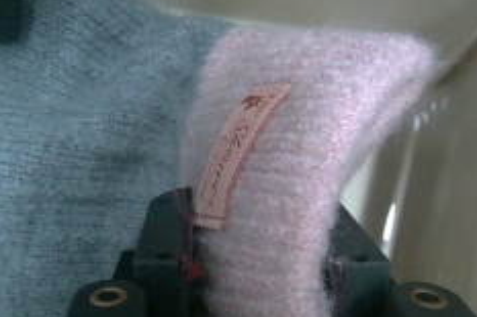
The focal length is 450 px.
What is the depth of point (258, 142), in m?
0.090
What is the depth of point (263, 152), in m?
0.089
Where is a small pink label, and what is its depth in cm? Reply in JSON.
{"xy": [250, 115], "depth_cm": 9.4}
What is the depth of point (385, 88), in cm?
9.0
